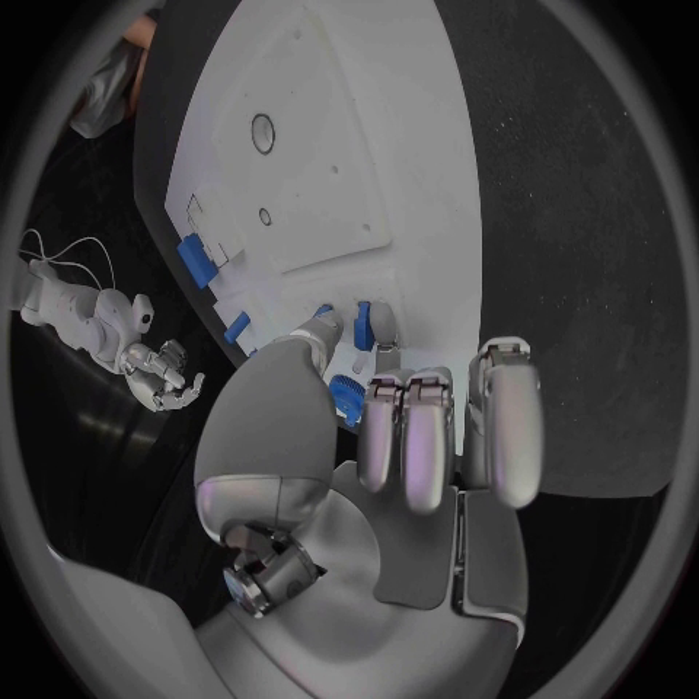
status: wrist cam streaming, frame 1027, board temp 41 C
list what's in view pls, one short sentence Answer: A metallic robot hand, a second robot arm with a hand, several blue parts, a white board on a table, and part of a person in the corner.
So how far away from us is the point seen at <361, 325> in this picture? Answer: 132 millimeters
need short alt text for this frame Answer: Robot hand reaching toward blue parts on a white surface
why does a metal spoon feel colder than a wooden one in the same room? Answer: Metal conducts heat away from your skin faster than wood does.
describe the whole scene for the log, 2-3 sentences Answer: A fisheye wrist view shows a grey and silver robot hand reaching over a table with a pale panel and several blue parts on it. Another robot arm with a metallic hand is off to the left against a dark floor. Part of a person is just visible at the upper left.
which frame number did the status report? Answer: Frame 1027
